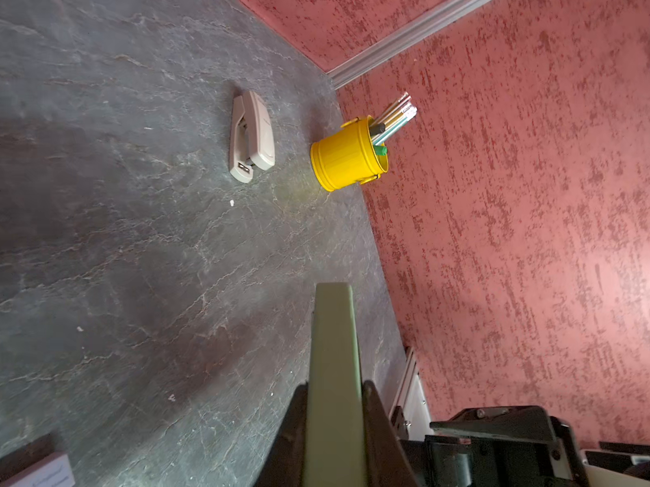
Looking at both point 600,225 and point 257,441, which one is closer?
point 257,441

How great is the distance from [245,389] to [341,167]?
0.35 metres

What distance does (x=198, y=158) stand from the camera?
0.29 m

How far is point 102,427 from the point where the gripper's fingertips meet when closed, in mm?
175

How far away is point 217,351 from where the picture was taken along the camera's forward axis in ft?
0.84

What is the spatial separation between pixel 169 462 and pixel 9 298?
144 millimetres

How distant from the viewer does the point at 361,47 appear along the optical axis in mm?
664

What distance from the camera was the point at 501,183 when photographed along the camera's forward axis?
0.62 m

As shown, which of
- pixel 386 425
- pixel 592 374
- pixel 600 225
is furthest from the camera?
pixel 592 374

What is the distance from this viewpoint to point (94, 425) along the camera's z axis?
0.17 metres

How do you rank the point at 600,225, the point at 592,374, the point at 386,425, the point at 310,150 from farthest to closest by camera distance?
the point at 592,374
the point at 600,225
the point at 310,150
the point at 386,425

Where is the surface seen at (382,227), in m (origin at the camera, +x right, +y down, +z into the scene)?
(0.161, -0.041, 0.763)

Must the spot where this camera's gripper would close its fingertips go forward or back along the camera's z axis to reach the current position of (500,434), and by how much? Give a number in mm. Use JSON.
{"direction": "forward", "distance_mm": 81}

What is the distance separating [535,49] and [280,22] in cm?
52.6

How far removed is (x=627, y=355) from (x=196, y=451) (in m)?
0.83

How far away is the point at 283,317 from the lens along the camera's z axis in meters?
0.34

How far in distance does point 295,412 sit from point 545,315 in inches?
29.99

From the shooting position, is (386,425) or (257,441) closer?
(386,425)

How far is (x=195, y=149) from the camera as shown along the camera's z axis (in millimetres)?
285

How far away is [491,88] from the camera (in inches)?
23.67

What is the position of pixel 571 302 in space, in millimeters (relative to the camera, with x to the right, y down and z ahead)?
(553, 124, 597)

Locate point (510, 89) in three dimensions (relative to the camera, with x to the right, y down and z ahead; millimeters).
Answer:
(408, -318, 585)

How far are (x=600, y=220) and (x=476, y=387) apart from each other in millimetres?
469

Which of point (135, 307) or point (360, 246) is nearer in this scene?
point (135, 307)

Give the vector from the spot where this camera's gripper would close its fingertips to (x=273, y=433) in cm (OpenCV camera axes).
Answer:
(-5.7, 13.7, 19.6)

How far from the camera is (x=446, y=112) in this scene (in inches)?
25.55

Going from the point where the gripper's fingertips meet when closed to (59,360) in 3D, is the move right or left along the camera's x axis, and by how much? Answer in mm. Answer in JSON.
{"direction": "left", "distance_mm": 160}
